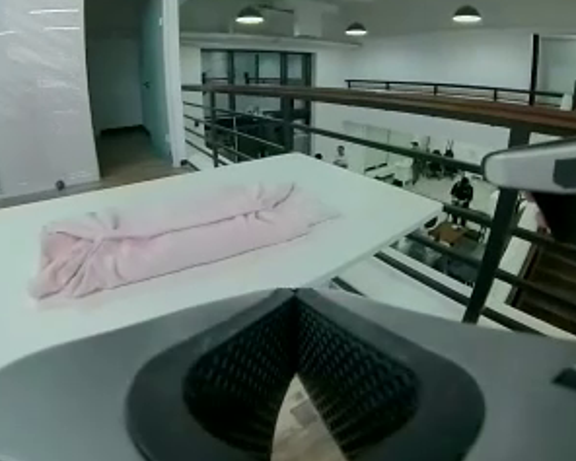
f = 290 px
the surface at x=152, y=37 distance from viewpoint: 234.9 centimeters.
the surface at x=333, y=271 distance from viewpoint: 35.5 centimeters.
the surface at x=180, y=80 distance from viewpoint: 246.4 centimeters.
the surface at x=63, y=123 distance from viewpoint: 209.6 centimeters.
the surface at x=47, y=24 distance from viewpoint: 156.5 centimeters.
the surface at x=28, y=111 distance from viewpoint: 186.1 centimeters.
